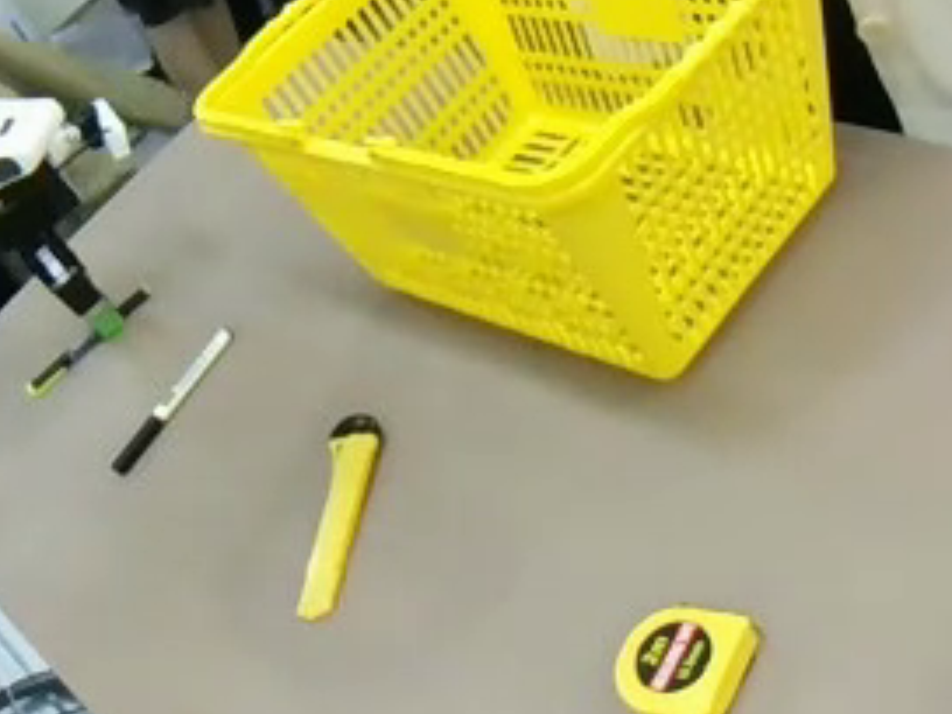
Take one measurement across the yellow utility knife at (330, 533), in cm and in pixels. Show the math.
True size ≈ 13.6 cm
Edge pixels: (307, 616), (363, 417)
Size in the image = √((363 - 307)² + (616 - 417)²) = 207 px
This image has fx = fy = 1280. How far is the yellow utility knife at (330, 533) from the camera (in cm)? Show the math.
Depth = focal length · true size / size in the image = 1280 · 13.6 / 207 = 84.1 cm
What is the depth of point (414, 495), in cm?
82.1
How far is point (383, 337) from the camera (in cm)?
93.8
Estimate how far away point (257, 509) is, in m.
0.899
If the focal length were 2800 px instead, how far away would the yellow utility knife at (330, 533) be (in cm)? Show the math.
Depth = focal length · true size / size in the image = 2800 · 13.6 / 207 = 184.0 cm
